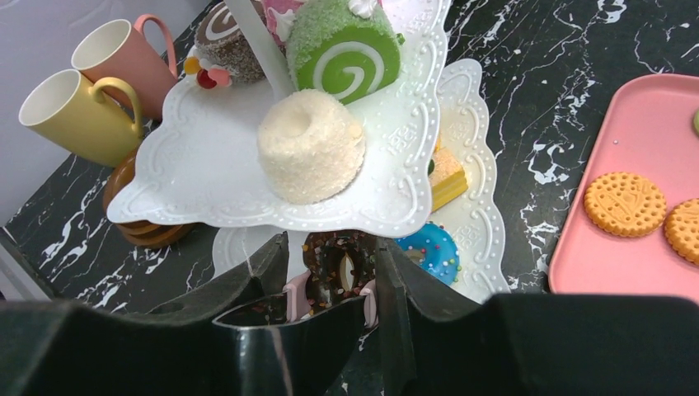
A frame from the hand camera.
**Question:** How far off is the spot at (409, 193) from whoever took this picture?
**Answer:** 14.7 cm

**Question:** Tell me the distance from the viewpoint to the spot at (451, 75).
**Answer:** 35.2 cm

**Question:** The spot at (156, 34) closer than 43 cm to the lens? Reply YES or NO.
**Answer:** NO

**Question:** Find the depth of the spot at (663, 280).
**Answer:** 23.0 cm

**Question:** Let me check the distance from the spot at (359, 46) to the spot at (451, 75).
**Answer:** 21.2 cm

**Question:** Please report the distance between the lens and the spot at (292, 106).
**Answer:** 16.6 cm

